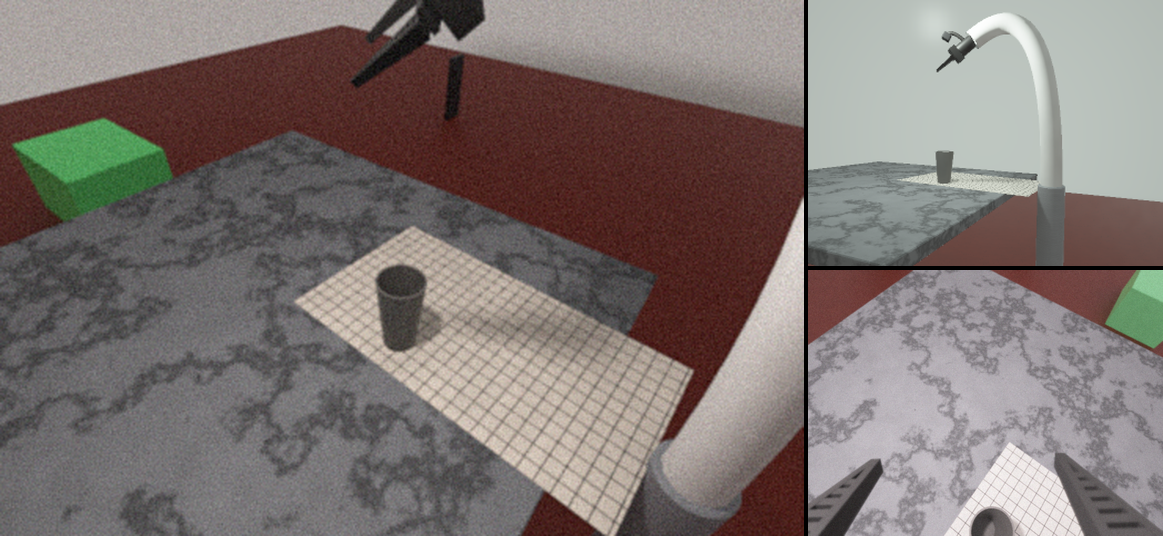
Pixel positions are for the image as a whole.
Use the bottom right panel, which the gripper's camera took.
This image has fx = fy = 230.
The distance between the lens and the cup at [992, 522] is 45.2 centimetres.
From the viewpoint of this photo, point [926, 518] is 44.6 centimetres away.
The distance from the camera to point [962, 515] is 45.5 centimetres.
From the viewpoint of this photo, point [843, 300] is 186.8 centimetres away.
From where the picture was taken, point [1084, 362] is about 67.4 centimetres away.
